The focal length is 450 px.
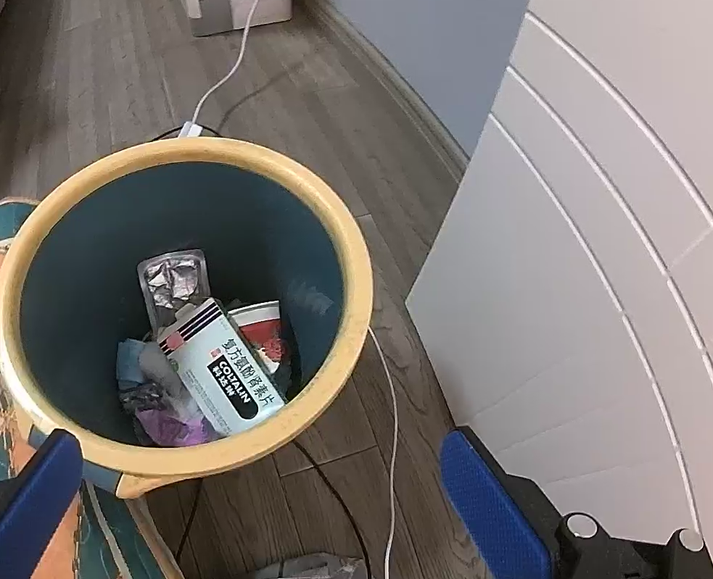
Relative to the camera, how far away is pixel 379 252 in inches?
24.53

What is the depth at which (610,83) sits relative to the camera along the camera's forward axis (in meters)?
0.197

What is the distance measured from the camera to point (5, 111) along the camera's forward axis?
701 millimetres

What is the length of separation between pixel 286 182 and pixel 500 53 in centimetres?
35.6

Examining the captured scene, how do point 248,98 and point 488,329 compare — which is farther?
point 248,98

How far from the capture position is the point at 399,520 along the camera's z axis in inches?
17.87

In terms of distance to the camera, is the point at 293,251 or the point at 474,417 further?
the point at 474,417

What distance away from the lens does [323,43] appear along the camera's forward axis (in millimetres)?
872

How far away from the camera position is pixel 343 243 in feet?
0.995

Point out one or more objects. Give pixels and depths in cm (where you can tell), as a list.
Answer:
- Coltalin box (228, 375): 39.2 cm
- door (666, 238)
- yellow-rimmed bin (362, 274): 28.9 cm

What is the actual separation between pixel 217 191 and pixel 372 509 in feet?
1.211

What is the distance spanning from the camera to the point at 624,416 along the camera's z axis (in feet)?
0.820

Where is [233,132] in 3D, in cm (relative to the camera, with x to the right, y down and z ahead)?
(-19.9, -26.9, 70.6)

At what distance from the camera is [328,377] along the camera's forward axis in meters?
0.248

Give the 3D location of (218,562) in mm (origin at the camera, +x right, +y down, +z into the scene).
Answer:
(-136, 296, 399)

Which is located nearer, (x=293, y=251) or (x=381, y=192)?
(x=293, y=251)

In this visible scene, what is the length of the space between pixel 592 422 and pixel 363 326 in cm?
18.6

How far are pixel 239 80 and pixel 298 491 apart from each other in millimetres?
727
